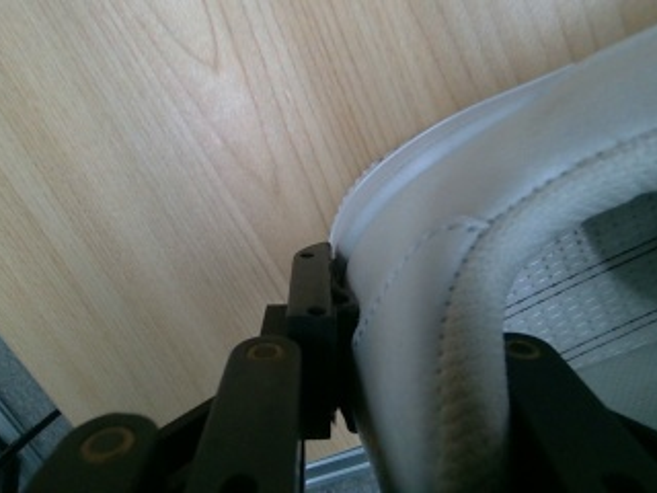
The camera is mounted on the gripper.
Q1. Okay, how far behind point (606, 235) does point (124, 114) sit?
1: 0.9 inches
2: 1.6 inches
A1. 2

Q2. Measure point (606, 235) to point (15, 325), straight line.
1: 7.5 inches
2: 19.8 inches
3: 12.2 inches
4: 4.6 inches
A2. 1

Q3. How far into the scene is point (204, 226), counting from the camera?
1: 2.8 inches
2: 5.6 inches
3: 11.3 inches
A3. 2

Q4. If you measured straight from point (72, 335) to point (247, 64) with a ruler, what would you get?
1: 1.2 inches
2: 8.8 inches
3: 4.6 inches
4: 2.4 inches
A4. 3

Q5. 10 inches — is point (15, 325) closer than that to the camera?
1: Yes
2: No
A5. 1

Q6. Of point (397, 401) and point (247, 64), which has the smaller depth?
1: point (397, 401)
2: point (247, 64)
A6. 1

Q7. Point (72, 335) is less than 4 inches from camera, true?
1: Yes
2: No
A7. 2

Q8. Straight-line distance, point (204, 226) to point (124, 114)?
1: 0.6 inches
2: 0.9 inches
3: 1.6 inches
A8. 3

